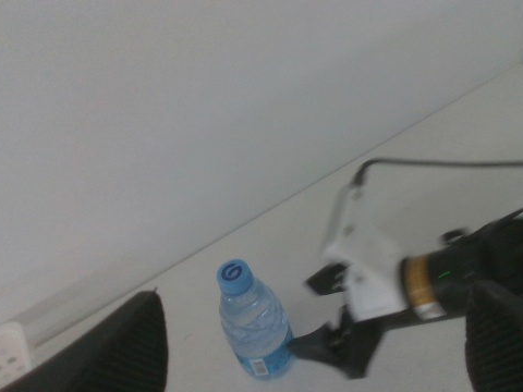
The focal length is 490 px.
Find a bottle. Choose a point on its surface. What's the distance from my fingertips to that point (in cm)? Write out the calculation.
Where the fingertips would meet: pixel (316, 324), depth: about 11.9 cm
Bottle: pixel (252, 314), depth: about 47.2 cm
Forward = object depth - fingertip depth = 47.2 - 11.9 = 35.3 cm
Right of the fingertips: about -4.9 cm
Down from the fingertips: about 8.2 cm
Total distance = sqrt(forward^2 + right^2 + down^2) = sqrt(35.3^2 + (-4.9)^2 + 8.2^2) = 36.6 cm
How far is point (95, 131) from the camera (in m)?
0.541
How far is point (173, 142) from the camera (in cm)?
60.0
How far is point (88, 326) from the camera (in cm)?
66.8
